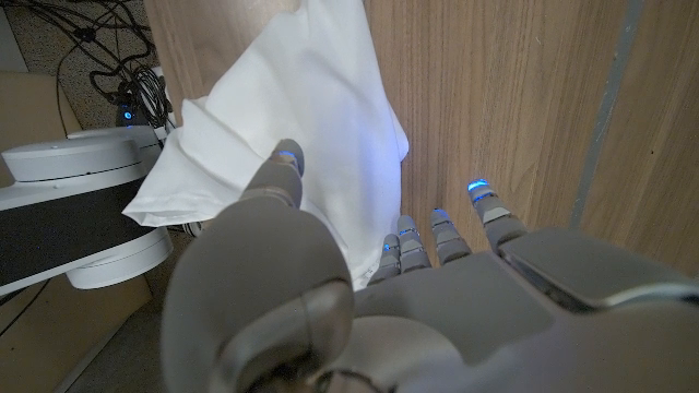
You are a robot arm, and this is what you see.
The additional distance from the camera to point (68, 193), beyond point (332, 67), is 7.7 inches.
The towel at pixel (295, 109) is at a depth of 7.5 inches.
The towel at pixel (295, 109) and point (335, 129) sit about 1.4 inches from each other.
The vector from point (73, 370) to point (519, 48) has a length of 62.8 inches.
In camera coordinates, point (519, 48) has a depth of 9.8 inches.
